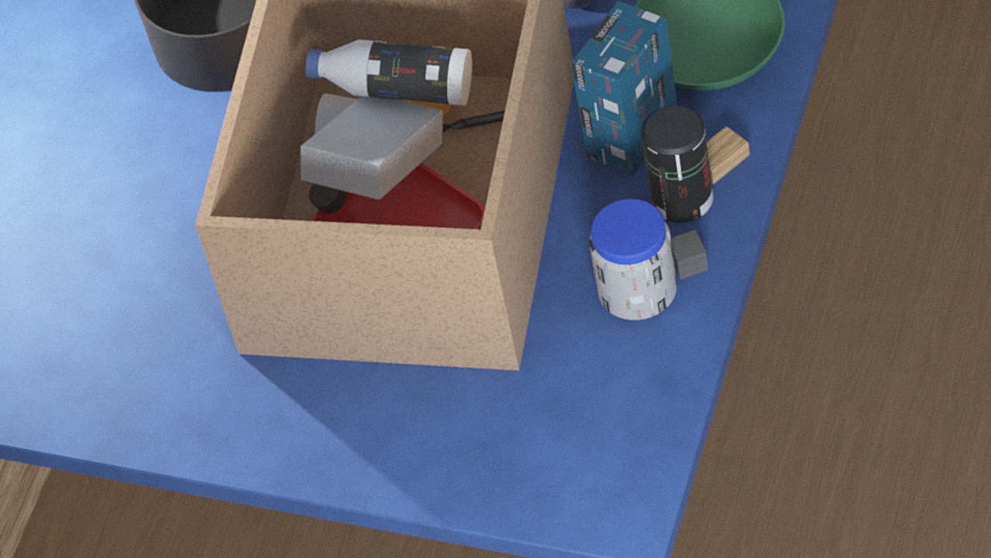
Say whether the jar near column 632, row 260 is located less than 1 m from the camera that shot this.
no
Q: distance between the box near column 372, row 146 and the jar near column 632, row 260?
0.30 m
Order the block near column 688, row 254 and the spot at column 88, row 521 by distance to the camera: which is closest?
the block near column 688, row 254
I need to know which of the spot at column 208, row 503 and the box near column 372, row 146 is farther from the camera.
the spot at column 208, row 503
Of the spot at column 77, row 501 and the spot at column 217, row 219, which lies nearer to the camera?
the spot at column 217, row 219
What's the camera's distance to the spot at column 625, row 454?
3.10 m
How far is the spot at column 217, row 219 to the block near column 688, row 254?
0.50 m
